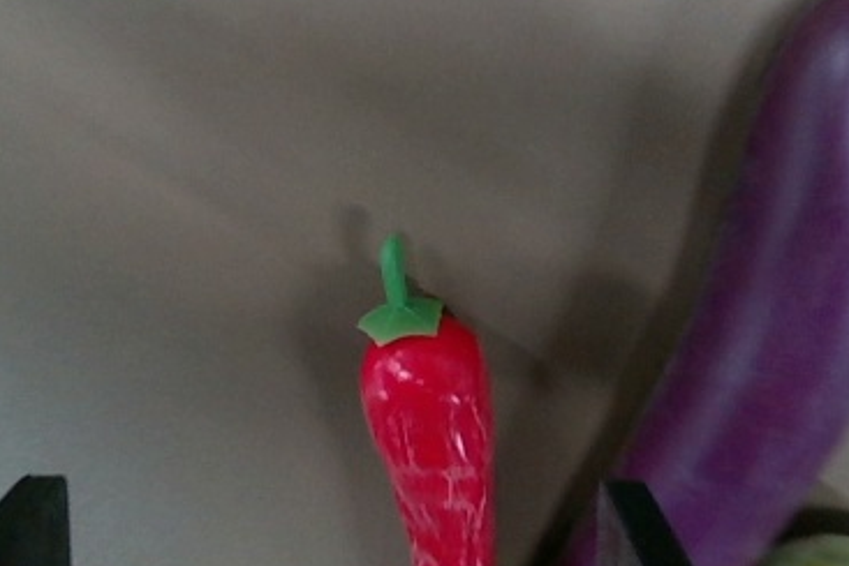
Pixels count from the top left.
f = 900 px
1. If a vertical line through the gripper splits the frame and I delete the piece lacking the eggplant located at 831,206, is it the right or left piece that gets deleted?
Left.
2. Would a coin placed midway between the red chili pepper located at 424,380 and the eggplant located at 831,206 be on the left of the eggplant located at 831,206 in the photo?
Yes.
